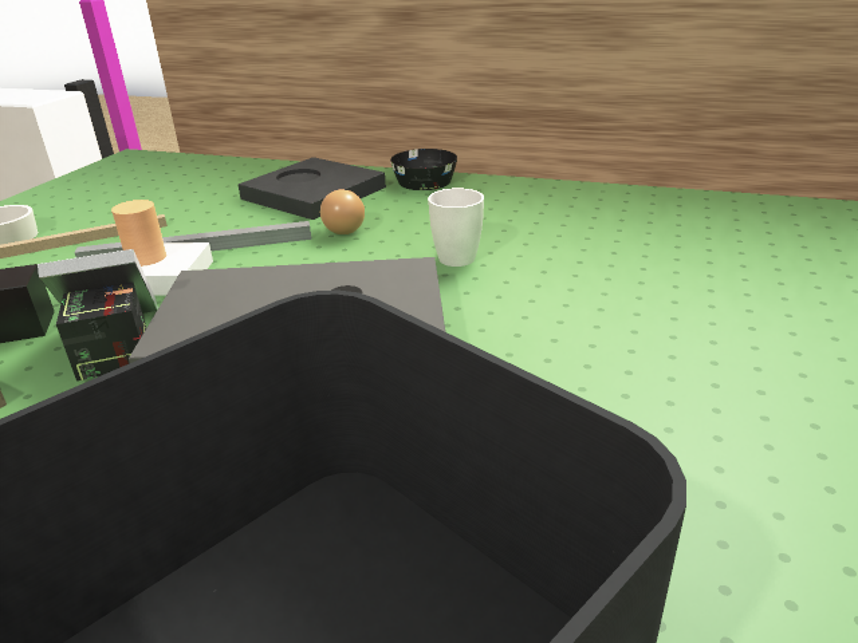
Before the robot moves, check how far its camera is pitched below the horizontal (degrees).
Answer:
30
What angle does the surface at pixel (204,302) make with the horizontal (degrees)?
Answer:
0
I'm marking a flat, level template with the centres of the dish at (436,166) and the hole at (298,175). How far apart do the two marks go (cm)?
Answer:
14.3
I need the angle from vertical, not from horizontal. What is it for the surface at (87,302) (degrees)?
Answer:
90
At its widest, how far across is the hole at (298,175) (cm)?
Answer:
5.0
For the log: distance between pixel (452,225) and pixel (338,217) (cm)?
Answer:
12.6
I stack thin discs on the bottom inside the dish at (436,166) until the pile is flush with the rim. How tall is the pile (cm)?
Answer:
2.4
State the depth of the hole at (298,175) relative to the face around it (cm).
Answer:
0.5
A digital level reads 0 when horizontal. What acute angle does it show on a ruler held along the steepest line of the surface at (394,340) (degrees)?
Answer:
90
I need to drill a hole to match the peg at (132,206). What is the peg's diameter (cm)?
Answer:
3.3
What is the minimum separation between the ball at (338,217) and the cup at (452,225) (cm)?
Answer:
8.3
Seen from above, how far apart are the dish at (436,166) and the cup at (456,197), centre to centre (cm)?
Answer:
21.4
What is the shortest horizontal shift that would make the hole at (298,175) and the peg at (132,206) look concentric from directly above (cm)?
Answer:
23.3
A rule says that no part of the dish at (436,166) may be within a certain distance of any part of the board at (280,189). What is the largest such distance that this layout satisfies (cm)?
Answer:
1.1
